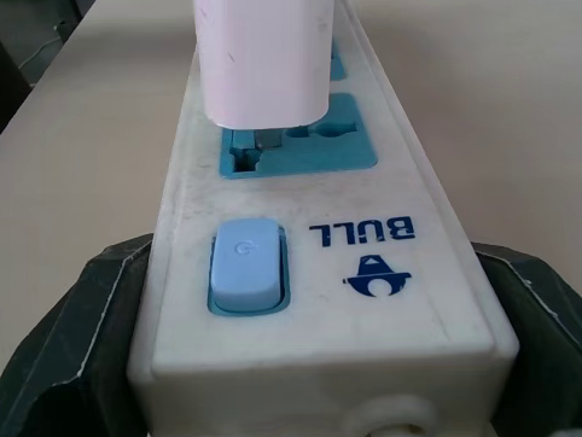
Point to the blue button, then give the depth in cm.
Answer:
(246,267), 7.2 cm

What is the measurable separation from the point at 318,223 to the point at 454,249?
2.2cm

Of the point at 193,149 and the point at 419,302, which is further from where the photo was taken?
the point at 193,149

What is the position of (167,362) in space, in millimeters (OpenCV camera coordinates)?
(-17, 19, 64)

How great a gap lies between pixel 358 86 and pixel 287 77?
0.151 ft

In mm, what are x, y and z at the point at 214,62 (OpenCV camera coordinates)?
(-13, -26, 77)

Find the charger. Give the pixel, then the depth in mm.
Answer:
(262, 18), 69 mm

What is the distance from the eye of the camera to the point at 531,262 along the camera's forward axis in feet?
0.25

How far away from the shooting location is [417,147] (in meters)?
0.10

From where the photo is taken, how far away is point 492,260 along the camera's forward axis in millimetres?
80

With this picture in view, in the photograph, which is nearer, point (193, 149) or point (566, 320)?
point (566, 320)

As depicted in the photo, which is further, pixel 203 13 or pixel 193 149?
pixel 193 149

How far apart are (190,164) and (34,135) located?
0.465 feet

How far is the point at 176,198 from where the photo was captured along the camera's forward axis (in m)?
0.09

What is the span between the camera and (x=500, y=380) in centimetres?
6.9

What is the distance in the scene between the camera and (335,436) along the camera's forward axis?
2.92 inches

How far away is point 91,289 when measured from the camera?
7.0 centimetres

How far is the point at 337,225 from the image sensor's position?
0.08 meters

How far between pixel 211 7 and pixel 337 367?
54mm
